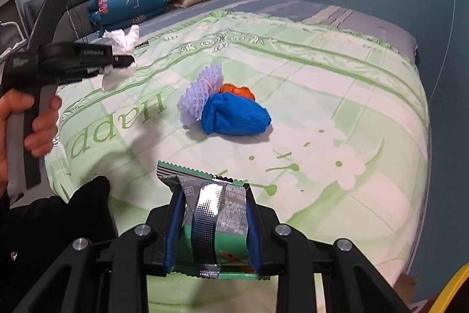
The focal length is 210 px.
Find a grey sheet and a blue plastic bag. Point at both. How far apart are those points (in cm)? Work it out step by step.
Grey sheet: pixel (295, 10), depth ≈ 104.6 cm
Blue plastic bag: pixel (227, 113), depth ≈ 28.5 cm
Gap in the image plane ≈ 88.5 cm
Depth gap = 104.6 − 28.5 = 76.1 cm
Straight-line distance = √(gap in the image plane² + depth gap²) = √(88.5² + 76.1²) = 116.7 cm
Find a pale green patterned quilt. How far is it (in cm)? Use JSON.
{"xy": [339, 164], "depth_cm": 22.5}
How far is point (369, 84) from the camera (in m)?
0.33
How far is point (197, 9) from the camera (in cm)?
138.3
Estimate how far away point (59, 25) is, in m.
1.26
